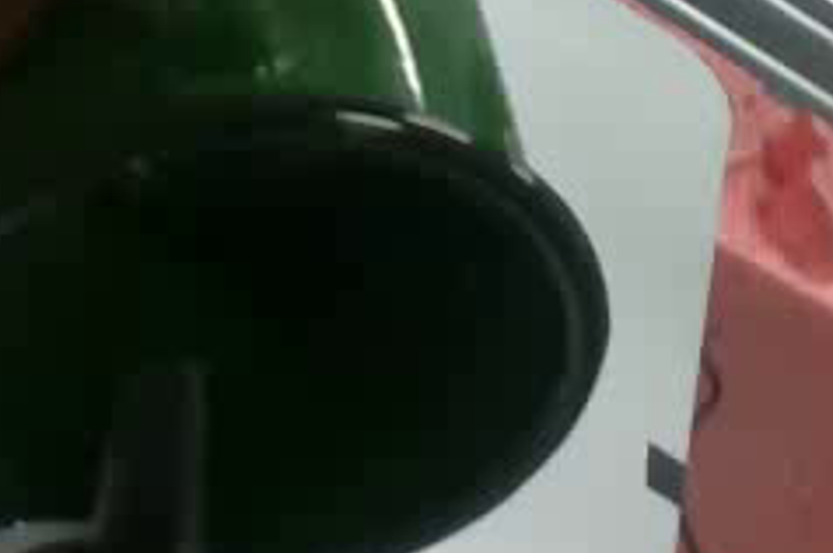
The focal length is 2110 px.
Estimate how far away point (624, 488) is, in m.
0.625
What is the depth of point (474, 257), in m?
0.290
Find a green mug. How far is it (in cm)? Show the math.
Location: (365, 285)
Endpoints: (5, 66), (560, 438)
Size in pixels = sqrt((560 - 5)^2 + (438 - 66)^2) = 668 px
True size ≈ 9.2 cm
Depth = focal length * true size / size in pixels = 2110 * 9.2 / 668 = 29.1 cm
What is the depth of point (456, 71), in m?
0.263
